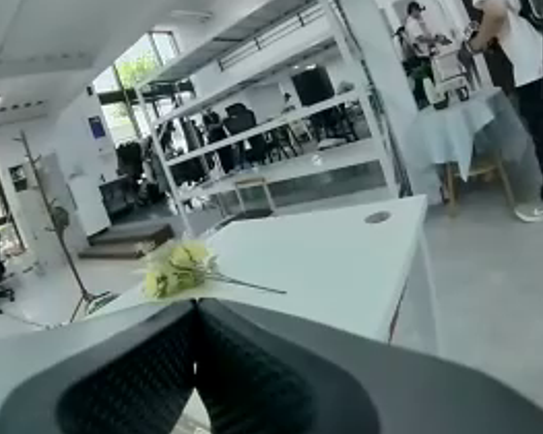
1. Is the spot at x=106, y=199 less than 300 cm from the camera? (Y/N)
N
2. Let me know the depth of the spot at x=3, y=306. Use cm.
~311 cm
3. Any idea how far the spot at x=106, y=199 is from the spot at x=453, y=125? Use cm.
~499 cm
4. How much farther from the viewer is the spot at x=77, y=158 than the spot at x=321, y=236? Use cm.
~381 cm
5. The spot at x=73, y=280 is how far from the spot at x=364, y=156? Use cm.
~362 cm
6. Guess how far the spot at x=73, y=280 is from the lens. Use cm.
~350 cm
